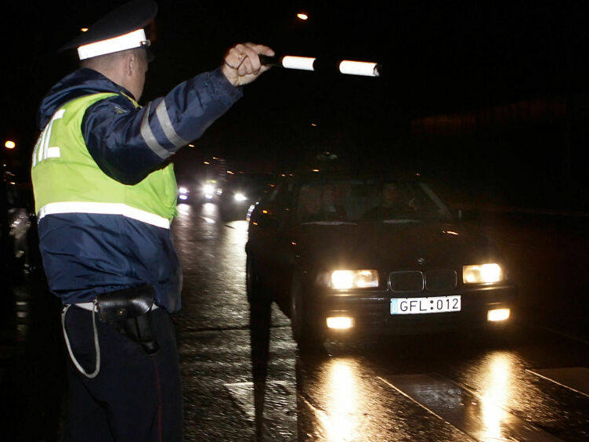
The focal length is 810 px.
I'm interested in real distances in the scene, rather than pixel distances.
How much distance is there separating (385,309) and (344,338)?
924 mm

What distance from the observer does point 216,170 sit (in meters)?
38.2

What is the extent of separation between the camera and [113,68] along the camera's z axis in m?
2.55

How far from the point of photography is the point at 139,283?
2.42 m

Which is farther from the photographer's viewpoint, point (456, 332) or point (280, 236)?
point (280, 236)

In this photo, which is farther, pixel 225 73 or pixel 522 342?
pixel 522 342

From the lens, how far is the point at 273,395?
570 centimetres

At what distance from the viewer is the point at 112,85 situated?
2468mm

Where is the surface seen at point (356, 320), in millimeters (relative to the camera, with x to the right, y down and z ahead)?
(516, 828, 6711)

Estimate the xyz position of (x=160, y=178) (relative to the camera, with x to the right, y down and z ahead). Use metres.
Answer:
(-0.40, -0.13, 2.43)

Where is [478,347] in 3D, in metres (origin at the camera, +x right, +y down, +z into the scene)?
(1.62, 1.11, 7.11)

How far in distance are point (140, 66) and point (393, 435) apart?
302 cm

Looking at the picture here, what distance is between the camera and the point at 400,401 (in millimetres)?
5489

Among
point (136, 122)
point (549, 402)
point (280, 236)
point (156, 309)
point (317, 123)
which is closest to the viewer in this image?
point (136, 122)

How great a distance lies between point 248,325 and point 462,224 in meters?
2.40

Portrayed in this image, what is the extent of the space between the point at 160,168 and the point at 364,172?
6416 mm

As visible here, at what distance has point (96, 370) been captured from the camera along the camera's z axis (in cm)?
240

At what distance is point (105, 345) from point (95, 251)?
29 cm

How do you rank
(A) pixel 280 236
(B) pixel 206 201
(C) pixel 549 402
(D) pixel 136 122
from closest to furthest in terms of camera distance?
(D) pixel 136 122
(C) pixel 549 402
(A) pixel 280 236
(B) pixel 206 201

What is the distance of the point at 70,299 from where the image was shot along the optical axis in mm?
2451

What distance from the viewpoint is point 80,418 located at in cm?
255

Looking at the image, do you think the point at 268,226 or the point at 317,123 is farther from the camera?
the point at 317,123

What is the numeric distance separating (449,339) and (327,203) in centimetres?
194
